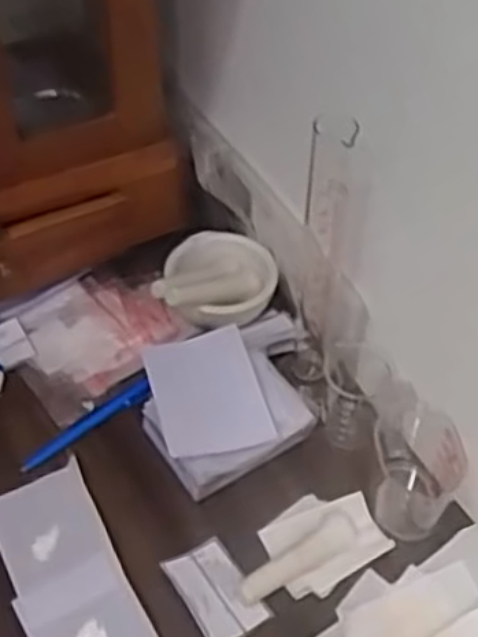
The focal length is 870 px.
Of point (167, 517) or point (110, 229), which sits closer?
point (167, 517)

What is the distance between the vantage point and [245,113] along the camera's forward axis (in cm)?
78.5

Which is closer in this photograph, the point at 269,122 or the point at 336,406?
the point at 336,406

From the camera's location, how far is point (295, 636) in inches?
23.85

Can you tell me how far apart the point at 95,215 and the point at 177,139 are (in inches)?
3.97

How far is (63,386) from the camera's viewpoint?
0.742 metres

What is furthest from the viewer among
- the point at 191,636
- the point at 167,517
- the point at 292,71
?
the point at 292,71

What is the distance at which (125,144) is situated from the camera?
783 mm

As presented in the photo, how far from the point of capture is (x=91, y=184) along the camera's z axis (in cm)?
77.2

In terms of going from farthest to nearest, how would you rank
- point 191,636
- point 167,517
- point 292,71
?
point 292,71 > point 167,517 > point 191,636

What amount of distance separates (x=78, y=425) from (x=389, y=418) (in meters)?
0.253

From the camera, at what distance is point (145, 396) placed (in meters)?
0.732

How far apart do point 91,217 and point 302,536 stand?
1.094 feet

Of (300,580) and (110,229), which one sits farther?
(110,229)

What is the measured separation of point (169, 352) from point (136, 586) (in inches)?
7.66

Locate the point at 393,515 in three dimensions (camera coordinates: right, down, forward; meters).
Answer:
(0.116, 0.147, 0.652)

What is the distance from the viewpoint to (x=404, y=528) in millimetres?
651

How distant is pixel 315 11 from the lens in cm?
68.8

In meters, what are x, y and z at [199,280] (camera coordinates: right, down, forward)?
(-0.035, -0.034, 0.770)

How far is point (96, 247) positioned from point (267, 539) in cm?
31.0

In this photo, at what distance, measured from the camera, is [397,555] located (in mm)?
642

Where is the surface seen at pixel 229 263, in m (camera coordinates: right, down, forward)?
(-0.009, -0.052, 0.822)

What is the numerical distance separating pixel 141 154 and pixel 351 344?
262 millimetres
